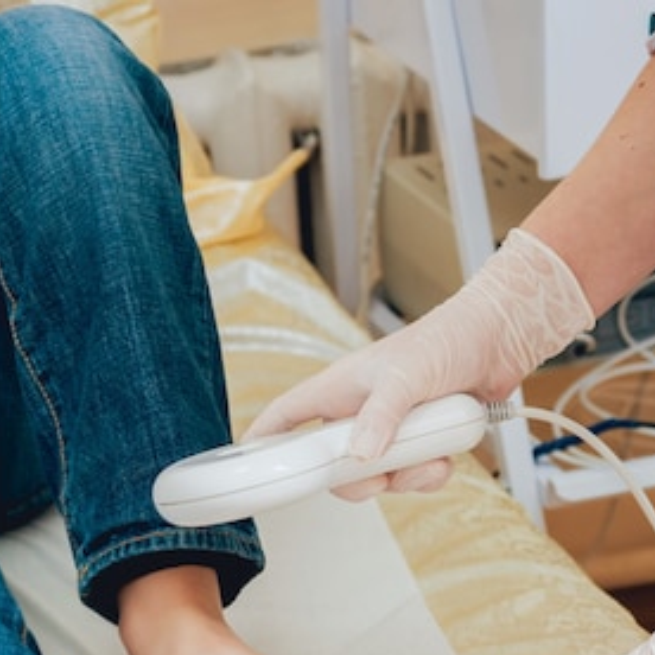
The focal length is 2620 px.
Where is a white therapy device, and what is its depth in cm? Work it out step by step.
Position in the image: (307, 463)
Opposite edges: (155, 501), (485, 418)
Size in the image = sqrt((485 - 155)^2 + (501 - 418)^2) = 340 px
Actual size ≈ 16.3 cm
Distance = focal length * actual size / size in the image = 2620 * 16.3 / 340 = 125.6 cm
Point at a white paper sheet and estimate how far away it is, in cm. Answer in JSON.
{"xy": [283, 611], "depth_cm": 147.8}
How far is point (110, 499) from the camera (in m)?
1.31
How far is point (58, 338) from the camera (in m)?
1.37
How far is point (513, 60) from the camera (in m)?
1.61
